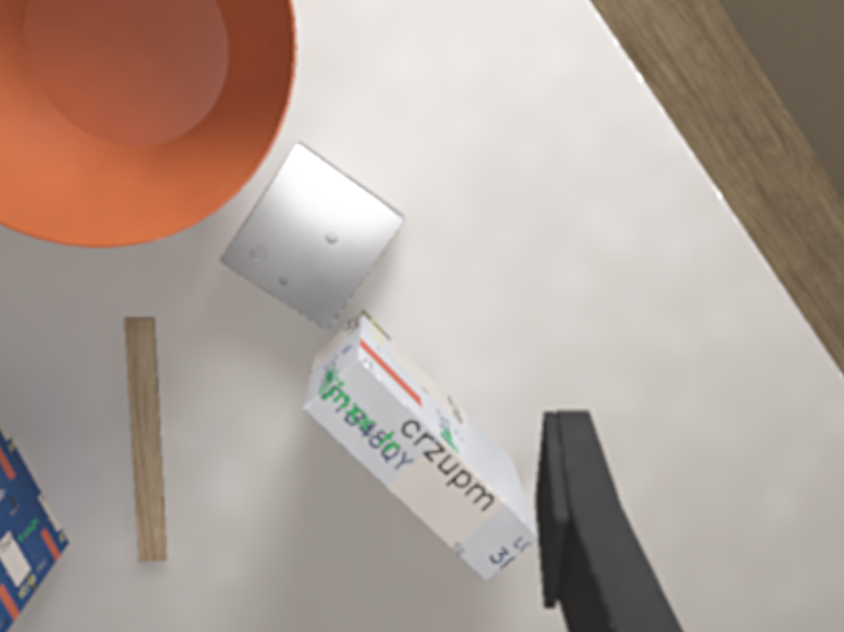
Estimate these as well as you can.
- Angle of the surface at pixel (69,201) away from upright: 28 deg
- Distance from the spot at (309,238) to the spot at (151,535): 0.195 m
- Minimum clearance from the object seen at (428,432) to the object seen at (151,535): 0.085 m
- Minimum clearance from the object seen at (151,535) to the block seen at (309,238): 0.052 m
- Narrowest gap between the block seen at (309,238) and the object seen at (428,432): 0.007 m
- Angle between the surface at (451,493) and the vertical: 90 deg
